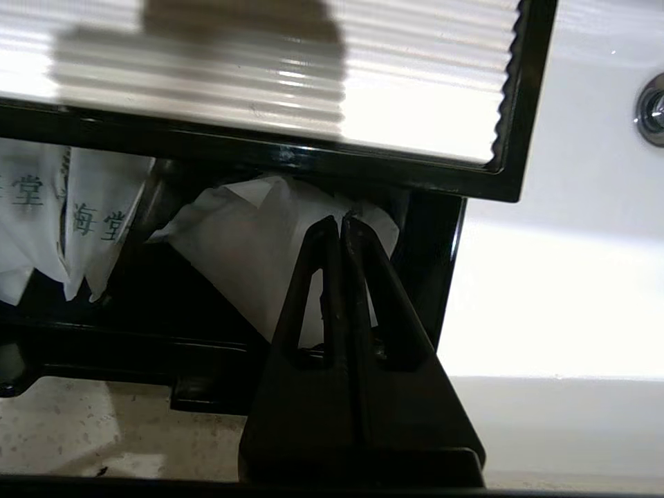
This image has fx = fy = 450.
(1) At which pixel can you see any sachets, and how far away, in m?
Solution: (31, 227), 0.129 meters
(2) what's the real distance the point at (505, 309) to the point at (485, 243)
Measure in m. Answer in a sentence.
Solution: The vector from the point at (505, 309) to the point at (485, 243) has a length of 0.053 meters.
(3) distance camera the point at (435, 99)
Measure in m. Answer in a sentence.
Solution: Along the camera's viewing axis, the point at (435, 99) is 0.122 meters out.
